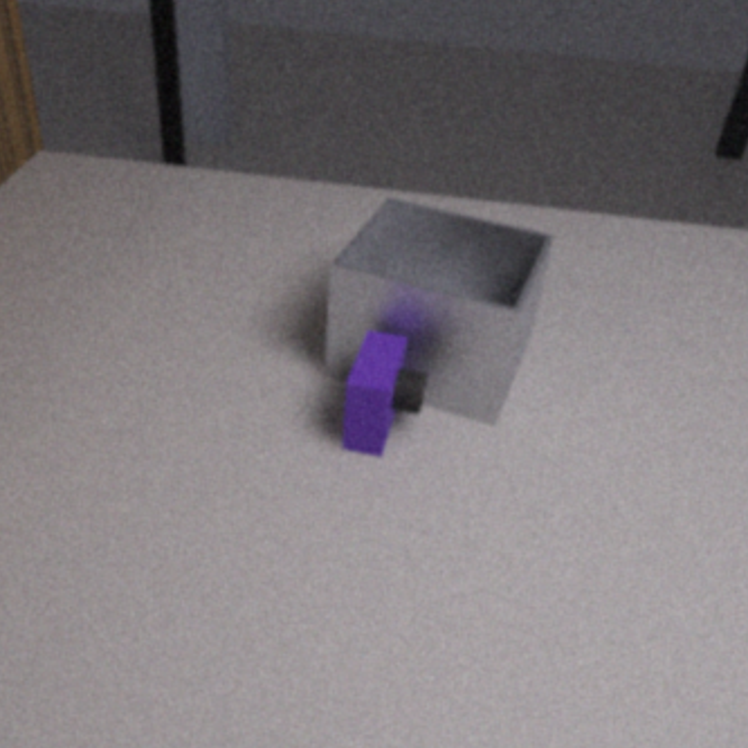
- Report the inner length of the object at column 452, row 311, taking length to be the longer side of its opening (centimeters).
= 16.8
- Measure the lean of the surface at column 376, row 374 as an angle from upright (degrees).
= 90
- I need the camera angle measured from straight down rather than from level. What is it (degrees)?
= 52
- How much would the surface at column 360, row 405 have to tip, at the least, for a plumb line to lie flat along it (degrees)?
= 0
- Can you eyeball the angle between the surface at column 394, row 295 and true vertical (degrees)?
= 1
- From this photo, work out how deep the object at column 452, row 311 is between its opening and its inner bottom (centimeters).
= 12.6
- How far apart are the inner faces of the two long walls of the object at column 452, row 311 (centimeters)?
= 14.6
